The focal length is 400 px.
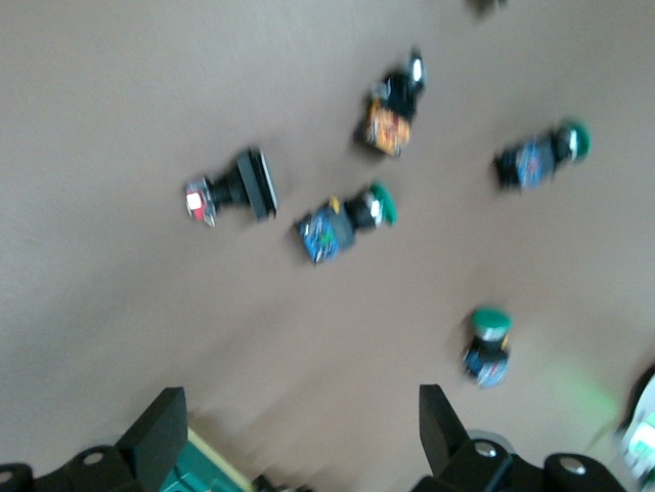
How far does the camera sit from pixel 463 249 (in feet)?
1.27

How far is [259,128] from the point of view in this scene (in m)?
0.30

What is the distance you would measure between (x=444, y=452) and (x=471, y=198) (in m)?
0.29

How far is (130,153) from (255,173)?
3.51 inches

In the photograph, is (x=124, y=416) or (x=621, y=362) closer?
(x=124, y=416)

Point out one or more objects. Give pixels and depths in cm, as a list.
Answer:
- switch (206, 475): 32.9 cm

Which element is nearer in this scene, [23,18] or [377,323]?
[23,18]

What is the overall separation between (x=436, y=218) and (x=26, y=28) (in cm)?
32.8

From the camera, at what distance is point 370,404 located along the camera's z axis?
407 millimetres

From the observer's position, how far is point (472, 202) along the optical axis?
14.70 inches

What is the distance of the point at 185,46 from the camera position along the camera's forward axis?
10.53 inches

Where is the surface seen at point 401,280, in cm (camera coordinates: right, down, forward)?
(6.8, 3.1, 37.4)

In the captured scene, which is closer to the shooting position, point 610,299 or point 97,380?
point 97,380

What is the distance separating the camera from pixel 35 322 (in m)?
0.29

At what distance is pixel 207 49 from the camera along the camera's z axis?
0.892 ft

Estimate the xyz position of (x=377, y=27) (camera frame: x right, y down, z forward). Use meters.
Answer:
(0.036, -0.169, 0.302)

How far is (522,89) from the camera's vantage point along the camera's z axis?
356 mm

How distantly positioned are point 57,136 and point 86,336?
5.82 inches
